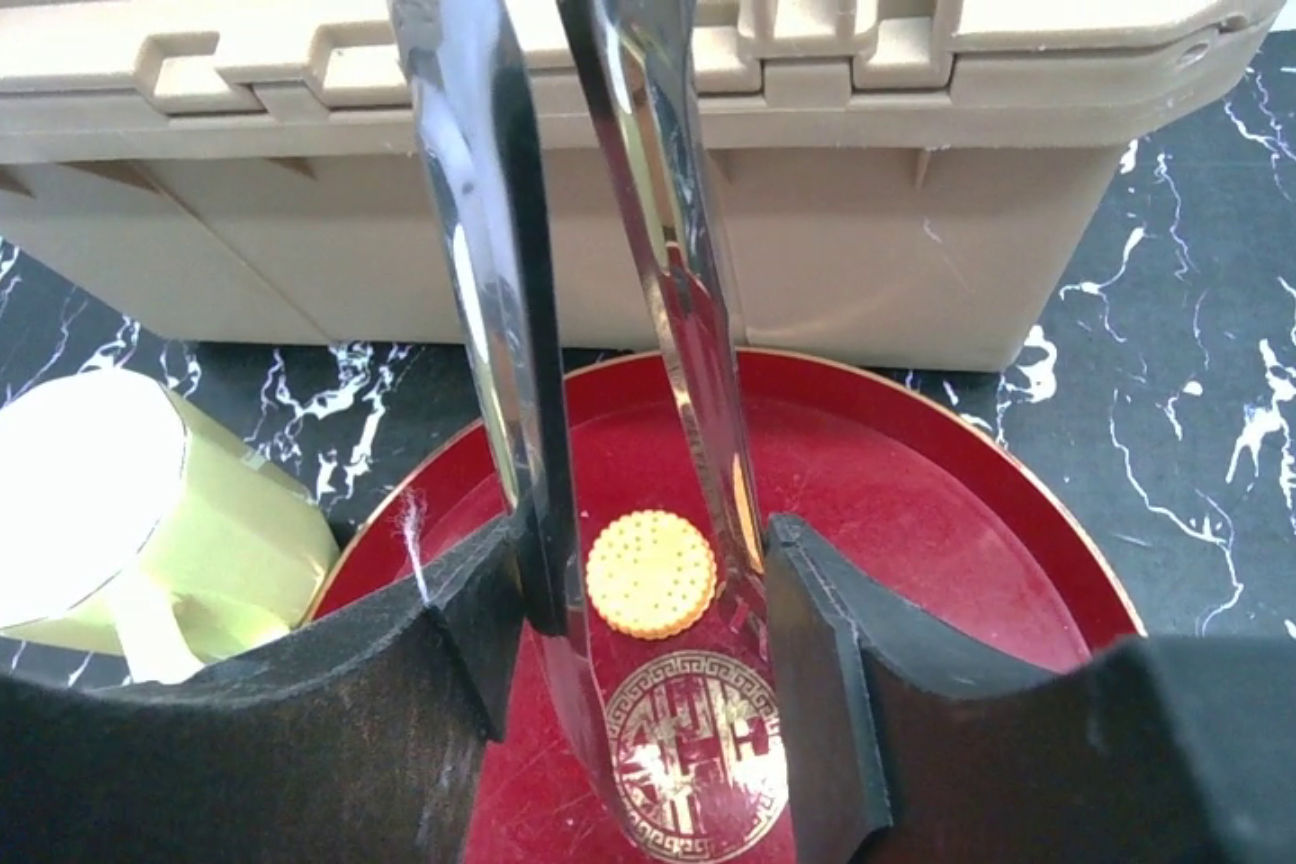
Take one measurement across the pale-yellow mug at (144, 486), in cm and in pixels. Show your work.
Physical span ≈ 8.1 cm
Edges: (93, 650), (174, 393)
Apparent span = √((174 - 93)² + (650 - 393)²) = 269 px
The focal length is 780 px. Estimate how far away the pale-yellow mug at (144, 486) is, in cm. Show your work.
Depth = focal length · physical span / apparent span = 780 · 8.1 / 269 = 23.5 cm
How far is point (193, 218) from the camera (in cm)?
28.3
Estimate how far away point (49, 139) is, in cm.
21.8
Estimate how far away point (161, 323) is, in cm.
36.9
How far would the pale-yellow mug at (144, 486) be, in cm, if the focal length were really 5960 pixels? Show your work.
Depth = focal length · physical span / apparent span = 5960 · 8.1 / 269 = 179.5 cm
